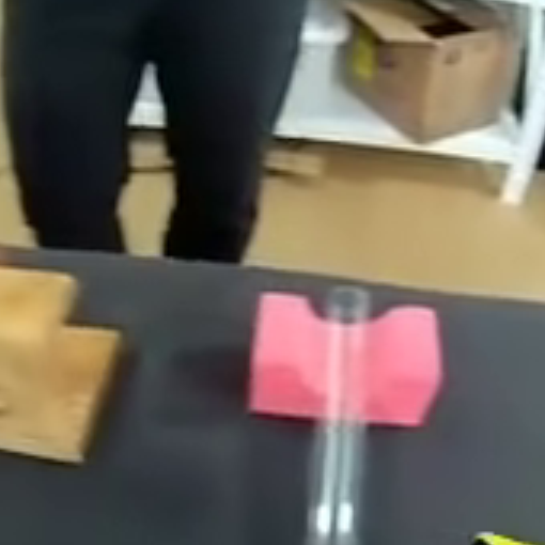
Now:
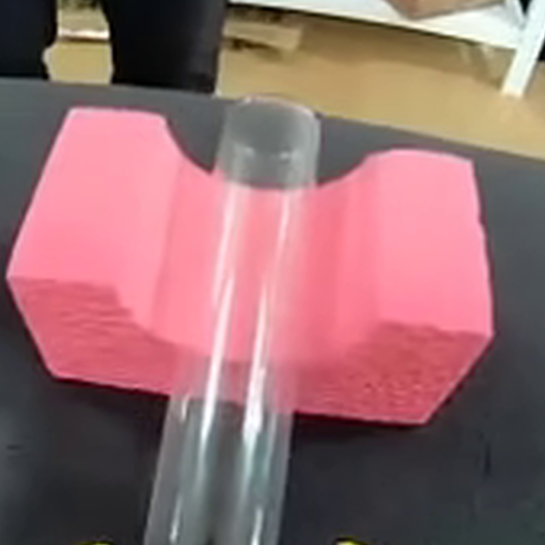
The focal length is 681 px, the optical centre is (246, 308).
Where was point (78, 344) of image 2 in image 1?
[273, 395]
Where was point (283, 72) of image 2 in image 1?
[309, 195]
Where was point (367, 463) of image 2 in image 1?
[394, 443]
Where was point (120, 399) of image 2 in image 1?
[286, 420]
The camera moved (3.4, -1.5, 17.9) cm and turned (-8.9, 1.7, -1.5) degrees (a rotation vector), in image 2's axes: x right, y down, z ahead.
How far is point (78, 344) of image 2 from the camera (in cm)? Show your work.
In image 1: (273, 395)
Lens distortion: small
Without the rotation = (273, 395) rotated by (8.9, -1.7, 1.5) degrees = (252, 289)
Parallax in x = 252 - 78 = 174 px
Pixels from centre = 252 - 246 = 6 px
Depth = (focal length × move right - pixels from centre × move ahead) / parallax = (681 × 3.4 - 6 × 17.9) / 174 = (2315.4 - 107.4) / 174 = 2208 / 174 = 12.7 cm
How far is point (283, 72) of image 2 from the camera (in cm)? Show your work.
In image 1: (309, 195)
Lens distortion: too large to triangulate
Estimated depth ≈ 136.1 cm
